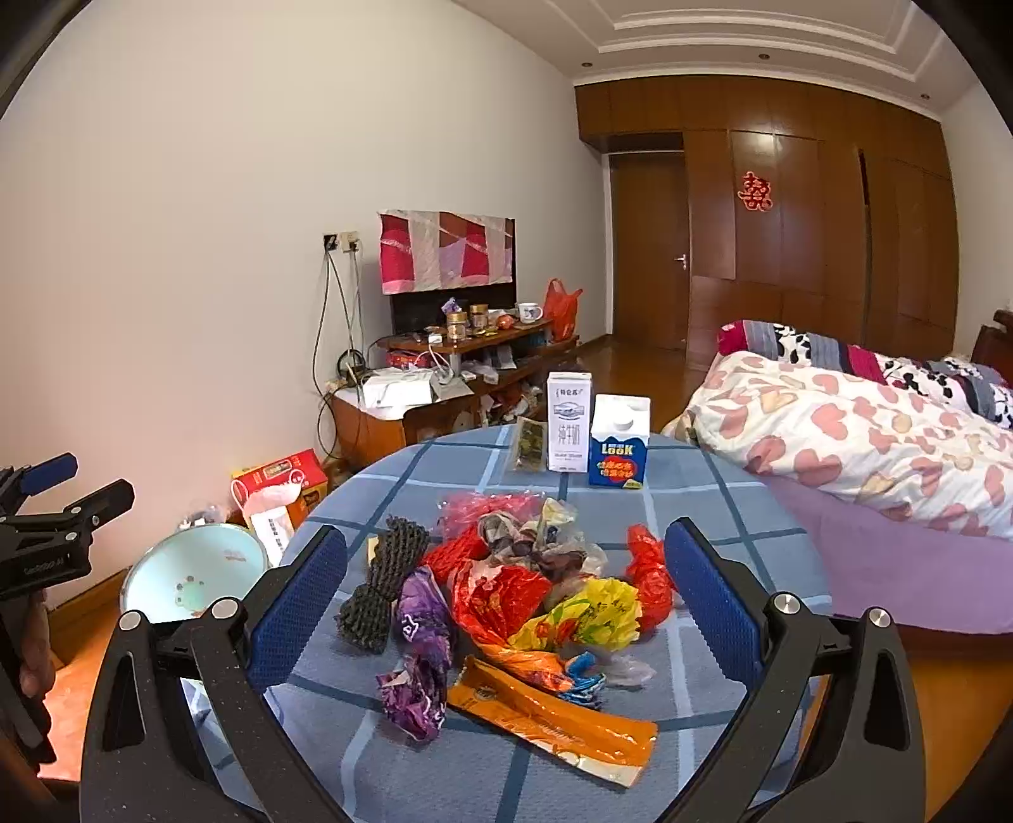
Pushing the white carton near column 568, row 390 to the red plastic bag near column 649, row 575 moves it, in depth from the camera, closer
the on-screen vertical direction for getting the white carton near column 568, row 390 to the red plastic bag near column 649, row 575 is down
